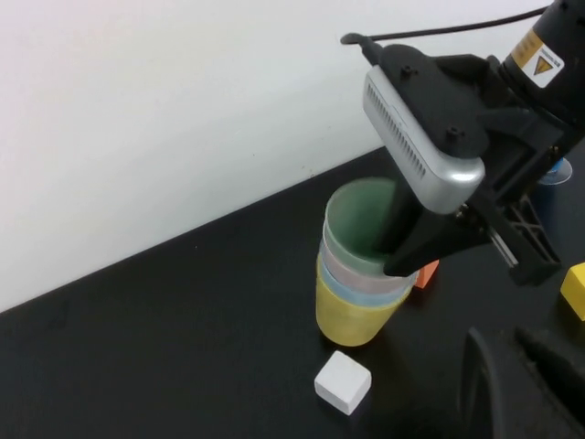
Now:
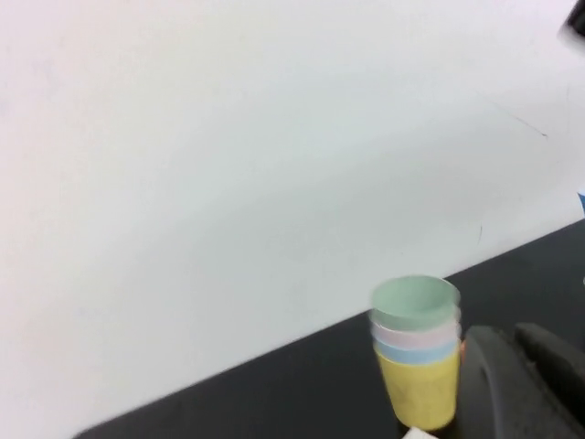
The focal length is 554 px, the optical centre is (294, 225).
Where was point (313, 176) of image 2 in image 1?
[230, 38]
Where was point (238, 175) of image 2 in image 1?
[127, 34]
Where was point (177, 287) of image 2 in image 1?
[55, 177]
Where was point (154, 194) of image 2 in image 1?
[8, 60]
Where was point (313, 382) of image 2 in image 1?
[226, 282]
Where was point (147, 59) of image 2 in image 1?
out of view
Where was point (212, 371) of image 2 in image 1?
[108, 263]
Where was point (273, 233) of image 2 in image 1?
[178, 110]
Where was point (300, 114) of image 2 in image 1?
out of view
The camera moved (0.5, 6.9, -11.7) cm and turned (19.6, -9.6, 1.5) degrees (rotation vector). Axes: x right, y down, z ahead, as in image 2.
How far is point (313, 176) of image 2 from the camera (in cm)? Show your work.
In image 1: (230, 38)
Lens distortion: small
With the camera's turn undone = (230, 38) rotated by (-19.6, 9.6, -1.5) degrees = (323, 235)
Disparity in y = 235 - 176 = 59 px
Pixels from centre = 235 - 225 = 10 px
Depth = (focal length * move down - pixels from centre * move ahead) / disparity = (554 * 6.9 - 10 * (-11.7)) / 59 = (3822.6 - (-117)) / 59 = 3939.6 / 59 = 66.8 cm
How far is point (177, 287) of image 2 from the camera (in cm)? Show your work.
In image 1: (55, 177)
Lens distortion: small
With the camera's turn undone = (55, 177) rotated by (-19.6, 9.6, -1.5) degrees = (155, 373)
Disparity in y = 373 - 287 = 86 px
Pixels from centre = 373 - 225 = 148 px
Depth = (focal length * move down - pixels from centre * move ahead) / disparity = (554 * 6.9 - 148 * (-11.7)) / 86 = (3822.6 - (-1731.6)) / 86 = 5554.2 / 86 = 64.6 cm
